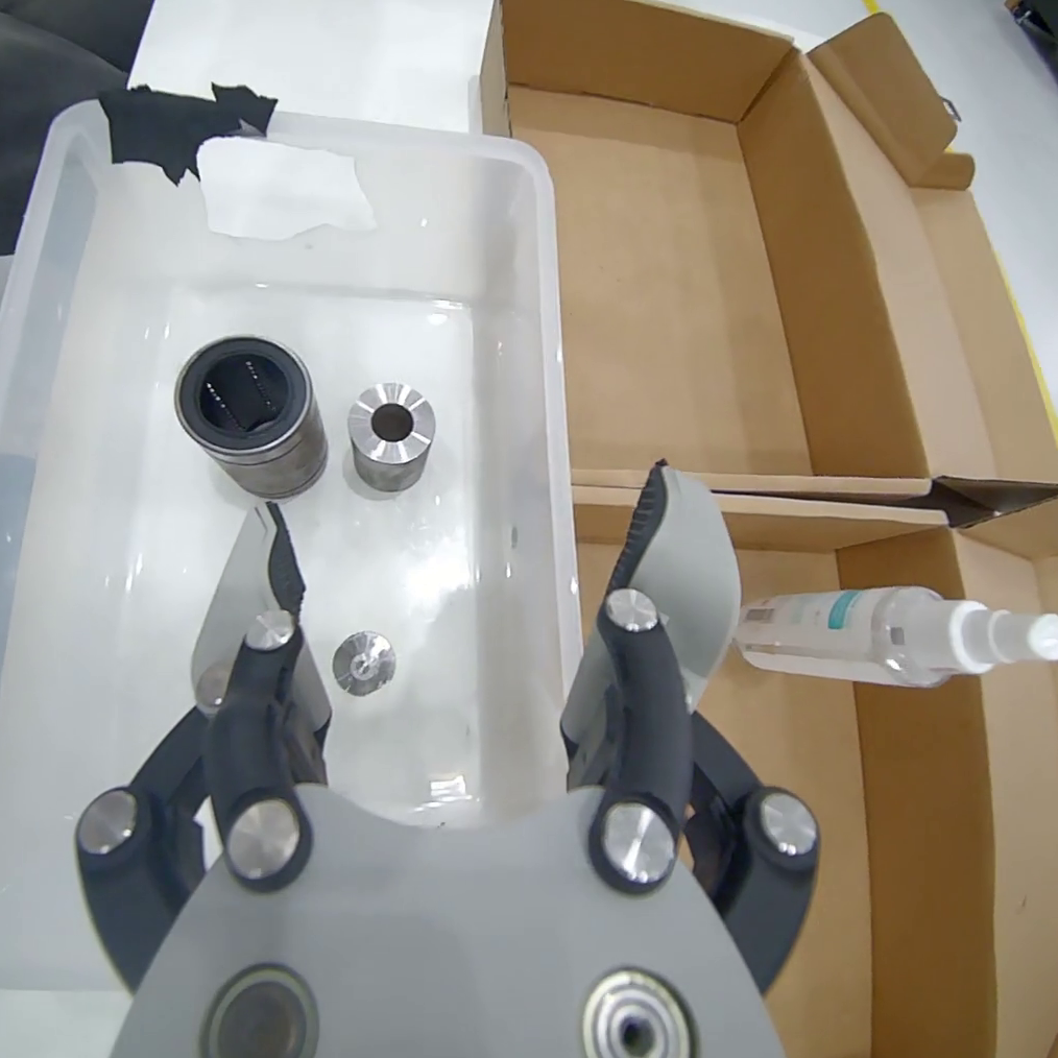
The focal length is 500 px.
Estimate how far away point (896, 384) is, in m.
0.259
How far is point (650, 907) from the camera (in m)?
0.052
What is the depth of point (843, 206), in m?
0.289
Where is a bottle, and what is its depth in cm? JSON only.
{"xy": [887, 633], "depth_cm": 18.6}
